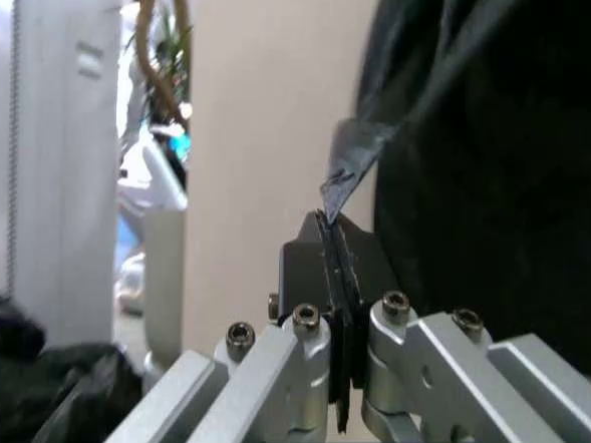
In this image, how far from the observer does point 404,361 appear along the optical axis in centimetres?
8.3

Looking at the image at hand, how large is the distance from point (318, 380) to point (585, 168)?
0.283m

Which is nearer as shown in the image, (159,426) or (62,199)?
(159,426)

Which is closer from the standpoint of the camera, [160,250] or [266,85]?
[266,85]

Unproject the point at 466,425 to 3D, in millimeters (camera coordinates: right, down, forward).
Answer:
(33, 29, 63)

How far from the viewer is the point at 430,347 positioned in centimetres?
7.3

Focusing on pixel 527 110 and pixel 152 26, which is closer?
pixel 527 110

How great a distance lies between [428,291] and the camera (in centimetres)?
33.6

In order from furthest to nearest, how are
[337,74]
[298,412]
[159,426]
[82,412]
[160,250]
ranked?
[160,250]
[82,412]
[337,74]
[298,412]
[159,426]

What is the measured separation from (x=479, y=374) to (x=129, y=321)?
1.971 metres

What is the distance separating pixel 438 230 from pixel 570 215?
99 millimetres

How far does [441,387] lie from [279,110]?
0.470 metres

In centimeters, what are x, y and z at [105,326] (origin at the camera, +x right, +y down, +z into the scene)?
(-64.2, 26.6, 108.2)

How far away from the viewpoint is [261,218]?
1.726ft

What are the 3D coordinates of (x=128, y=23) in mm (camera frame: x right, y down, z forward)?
(-562, -500, 1087)

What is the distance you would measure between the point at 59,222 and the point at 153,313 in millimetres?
347

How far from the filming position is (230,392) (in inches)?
2.53

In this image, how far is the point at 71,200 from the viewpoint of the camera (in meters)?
0.986

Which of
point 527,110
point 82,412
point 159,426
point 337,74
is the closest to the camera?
point 159,426

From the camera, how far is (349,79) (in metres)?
0.441

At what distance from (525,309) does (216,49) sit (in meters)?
0.550

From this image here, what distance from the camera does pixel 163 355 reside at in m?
0.984

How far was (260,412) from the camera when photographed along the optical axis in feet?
0.201
